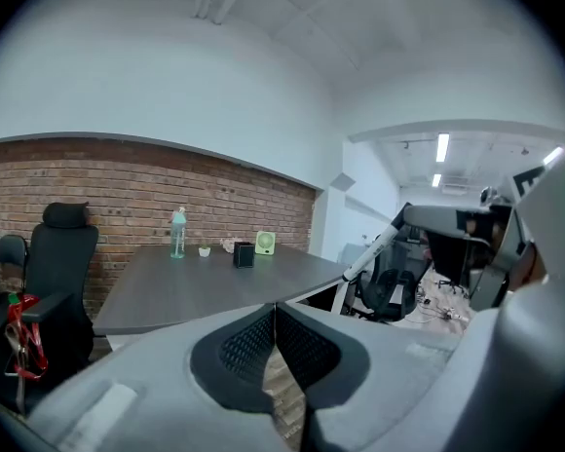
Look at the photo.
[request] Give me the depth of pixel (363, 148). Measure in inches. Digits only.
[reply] 99.3
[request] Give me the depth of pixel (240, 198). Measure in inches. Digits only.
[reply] 47.6
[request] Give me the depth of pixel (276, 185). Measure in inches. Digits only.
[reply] 56.6
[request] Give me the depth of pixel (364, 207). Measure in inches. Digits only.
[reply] 112.8
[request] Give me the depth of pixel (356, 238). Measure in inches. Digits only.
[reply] 106.1
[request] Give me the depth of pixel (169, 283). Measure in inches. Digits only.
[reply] 17.2
